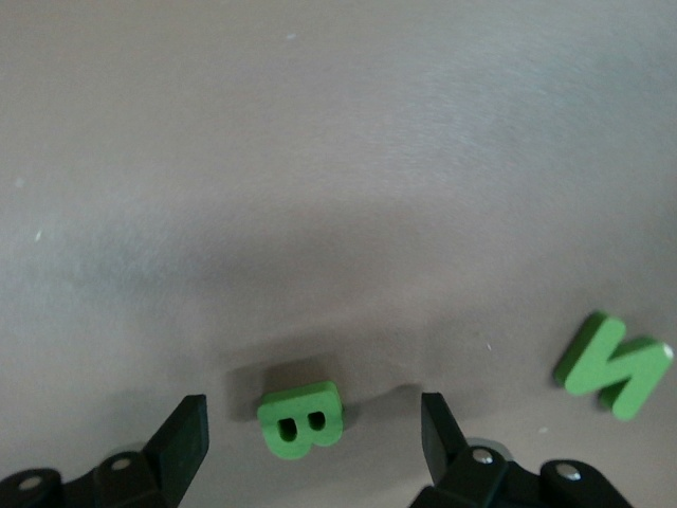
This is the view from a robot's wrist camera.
If the end effector wanted to touch the green zigzag letter @ (626,369), how should it shift along each of its own axes?
Answer: The move is 11.5 cm to the right, 2.0 cm up and 1.5 cm back.
